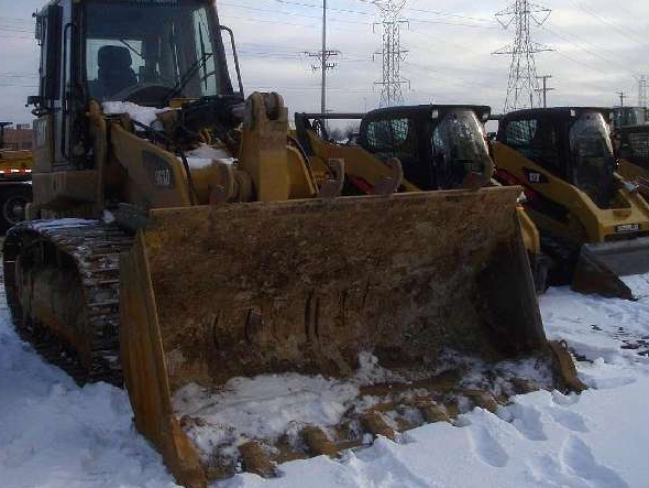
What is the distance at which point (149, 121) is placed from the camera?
5.23m

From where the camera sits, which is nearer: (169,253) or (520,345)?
(169,253)

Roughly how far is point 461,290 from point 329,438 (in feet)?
5.81

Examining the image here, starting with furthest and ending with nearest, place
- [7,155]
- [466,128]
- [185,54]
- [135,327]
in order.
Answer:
1. [7,155]
2. [466,128]
3. [185,54]
4. [135,327]

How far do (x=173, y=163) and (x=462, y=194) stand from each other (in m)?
1.80

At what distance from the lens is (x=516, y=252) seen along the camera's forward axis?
17.0 ft

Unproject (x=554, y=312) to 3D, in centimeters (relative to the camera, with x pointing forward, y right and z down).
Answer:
(737, 218, 65)

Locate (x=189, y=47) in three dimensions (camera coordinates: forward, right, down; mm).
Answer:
(5829, -1021, -1483)

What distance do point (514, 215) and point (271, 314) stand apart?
178 centimetres

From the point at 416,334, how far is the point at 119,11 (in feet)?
10.4

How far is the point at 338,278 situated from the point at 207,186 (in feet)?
3.39

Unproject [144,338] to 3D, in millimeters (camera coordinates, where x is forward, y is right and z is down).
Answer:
(3839, -890, 468)

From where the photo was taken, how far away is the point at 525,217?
325 inches

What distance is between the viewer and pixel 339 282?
16.2 ft

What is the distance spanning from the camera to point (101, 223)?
209 inches

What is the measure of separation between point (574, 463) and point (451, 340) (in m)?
1.54

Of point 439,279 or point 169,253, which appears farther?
point 439,279

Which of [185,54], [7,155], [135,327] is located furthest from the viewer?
[7,155]

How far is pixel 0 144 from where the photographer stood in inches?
680

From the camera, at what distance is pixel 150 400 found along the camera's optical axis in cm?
382

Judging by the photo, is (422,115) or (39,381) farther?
(422,115)

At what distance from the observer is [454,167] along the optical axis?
8.51m

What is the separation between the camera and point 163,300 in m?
4.40
